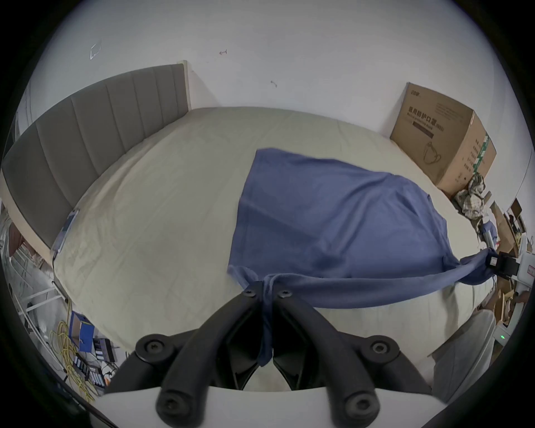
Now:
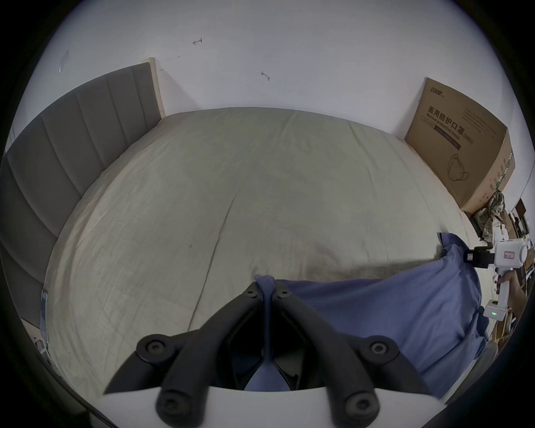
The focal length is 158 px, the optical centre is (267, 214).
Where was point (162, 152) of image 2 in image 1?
[199, 128]
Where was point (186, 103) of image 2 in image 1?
[209, 100]
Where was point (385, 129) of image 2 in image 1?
[371, 128]
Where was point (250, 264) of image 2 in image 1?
[259, 168]
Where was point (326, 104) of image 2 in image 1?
[320, 107]
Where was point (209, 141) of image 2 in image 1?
[233, 124]
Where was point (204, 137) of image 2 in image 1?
[229, 121]
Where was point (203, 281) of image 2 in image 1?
[232, 173]
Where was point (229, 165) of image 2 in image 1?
[247, 134]
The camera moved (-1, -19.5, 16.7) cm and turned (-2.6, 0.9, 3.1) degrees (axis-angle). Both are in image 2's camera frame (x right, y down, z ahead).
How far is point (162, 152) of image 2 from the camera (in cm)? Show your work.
Match in image 1: (199, 128)
Lens distortion: too large to triangulate
Depth by eye ≈ 38.2 cm
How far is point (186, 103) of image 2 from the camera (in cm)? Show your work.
Match in image 1: (209, 100)
Lens distortion: too large to triangulate
Depth by eye ≈ 65.3 cm
